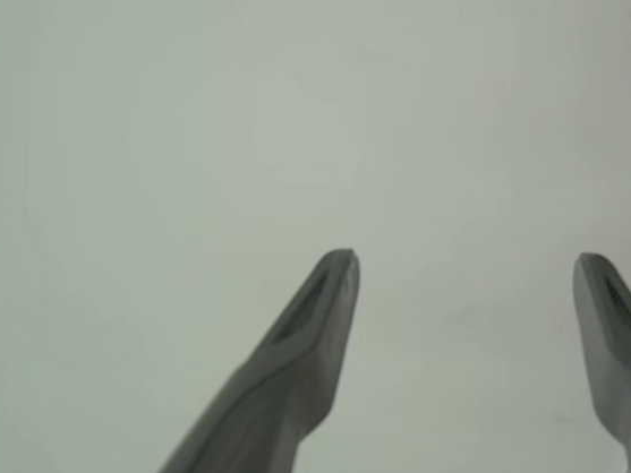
Question: Can you measure the spot at 470,146 to the spot at 291,58? Measure in millimetres. Format: JSON
Answer: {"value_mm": 202}

Question: Which one is farther, camera-wise: the spot at 566,20 or the spot at 412,398? Format: JSON
Answer: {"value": "spot at 412,398"}

Question: How far does the spot at 412,398 sit from the spot at 400,136? Measure in millimetres. Format: JSON
Answer: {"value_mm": 387}

Question: Tell me the distance from the viewpoint to the spot at 400,136. Measure in millimetres. Format: JSON
Answer: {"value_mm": 596}

Question: What's the distance from my viewpoint to the spot at 257,195? Measure in millimetres. Format: JSON
Answer: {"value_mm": 651}

